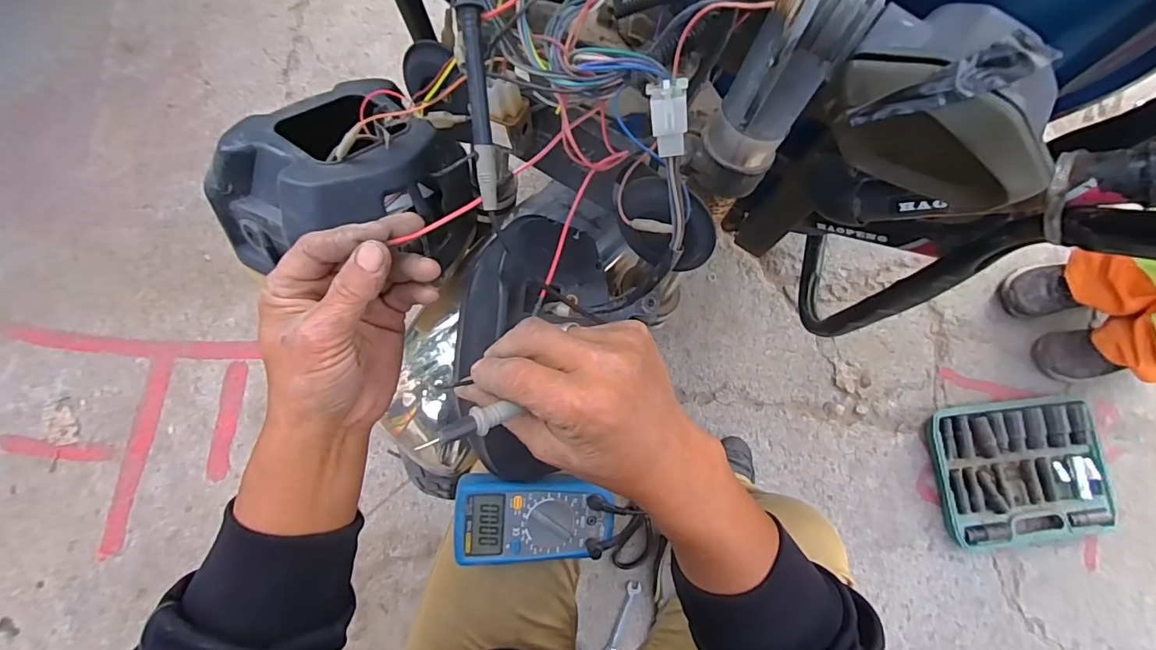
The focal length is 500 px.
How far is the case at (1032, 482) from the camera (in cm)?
93.7
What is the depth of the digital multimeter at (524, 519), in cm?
42.0
